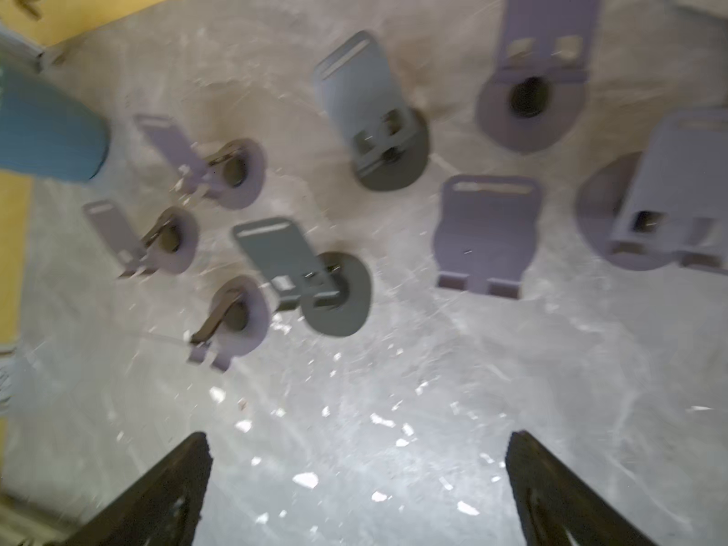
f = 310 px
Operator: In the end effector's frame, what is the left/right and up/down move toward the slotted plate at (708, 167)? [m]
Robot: right by 0.203, up by 0.061
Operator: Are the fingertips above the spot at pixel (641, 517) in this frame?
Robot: Yes.
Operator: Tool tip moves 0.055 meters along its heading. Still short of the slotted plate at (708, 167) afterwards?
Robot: Yes.
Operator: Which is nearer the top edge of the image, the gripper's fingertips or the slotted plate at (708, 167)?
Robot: The slotted plate at (708, 167).
